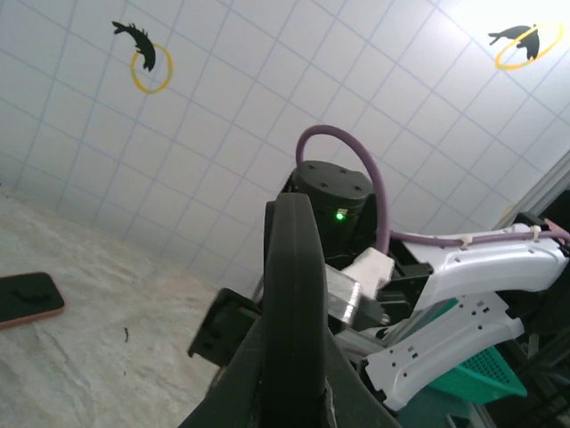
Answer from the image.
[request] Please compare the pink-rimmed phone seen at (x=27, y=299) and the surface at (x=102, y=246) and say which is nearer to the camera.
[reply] The pink-rimmed phone seen at (x=27, y=299)
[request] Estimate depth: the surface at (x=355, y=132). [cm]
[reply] 64.1 centimeters
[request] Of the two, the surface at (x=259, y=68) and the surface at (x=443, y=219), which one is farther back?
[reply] The surface at (x=443, y=219)
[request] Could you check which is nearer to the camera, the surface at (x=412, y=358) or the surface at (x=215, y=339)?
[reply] The surface at (x=215, y=339)
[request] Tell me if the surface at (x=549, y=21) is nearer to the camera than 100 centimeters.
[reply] Yes
